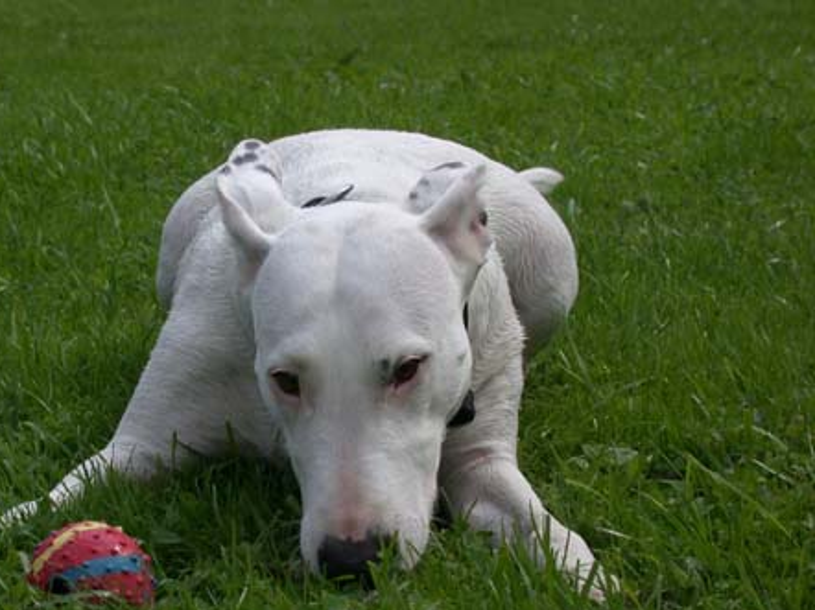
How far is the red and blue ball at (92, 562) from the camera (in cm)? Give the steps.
Endpoints: (29, 564), (155, 581)
True size ≈ 27.1 cm
Apparent size = √((155 − 29)² + (581 − 564)²) = 127 px
Focal length ≈ 1470 px
Depth = focal length × true size ÷ apparent size = 1470 × 27.1 ÷ 127 = 313.7 cm
